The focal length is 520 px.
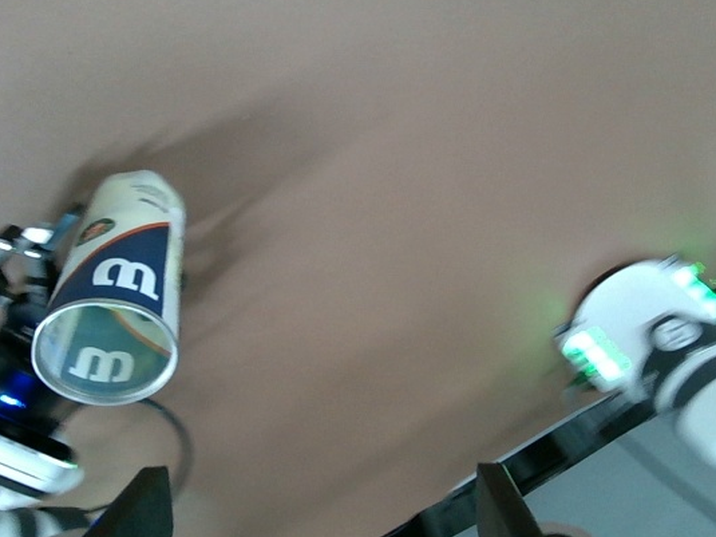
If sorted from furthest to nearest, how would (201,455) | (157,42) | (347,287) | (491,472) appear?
1. (201,455)
2. (347,287)
3. (157,42)
4. (491,472)

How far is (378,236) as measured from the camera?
540mm

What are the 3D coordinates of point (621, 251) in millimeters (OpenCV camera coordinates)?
(327, -21, 638)

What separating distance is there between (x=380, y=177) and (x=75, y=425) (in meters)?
0.434

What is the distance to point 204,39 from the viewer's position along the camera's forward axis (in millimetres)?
406

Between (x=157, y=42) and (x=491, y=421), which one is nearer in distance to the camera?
(x=157, y=42)

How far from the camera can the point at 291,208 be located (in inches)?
19.60

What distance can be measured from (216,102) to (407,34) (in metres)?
0.171

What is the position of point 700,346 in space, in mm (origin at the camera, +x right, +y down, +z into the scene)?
(374, 85, 558)

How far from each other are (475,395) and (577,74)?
42.7 cm

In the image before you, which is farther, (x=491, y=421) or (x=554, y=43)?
(x=491, y=421)

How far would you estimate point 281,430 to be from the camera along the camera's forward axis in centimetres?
65.7

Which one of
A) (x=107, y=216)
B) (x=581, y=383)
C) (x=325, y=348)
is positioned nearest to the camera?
(x=107, y=216)

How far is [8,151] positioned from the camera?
16.19 inches

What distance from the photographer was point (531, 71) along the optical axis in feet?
1.596

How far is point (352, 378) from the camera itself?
25.16 inches

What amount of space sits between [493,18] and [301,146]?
20.0 cm

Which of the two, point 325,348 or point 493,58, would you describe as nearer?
point 493,58

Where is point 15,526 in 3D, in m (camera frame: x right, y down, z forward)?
(-0.251, 0.190, 0.371)

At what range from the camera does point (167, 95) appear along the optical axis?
42.0 centimetres

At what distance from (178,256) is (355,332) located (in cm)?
27.1

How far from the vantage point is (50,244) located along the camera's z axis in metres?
0.354

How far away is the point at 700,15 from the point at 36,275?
62.0 centimetres
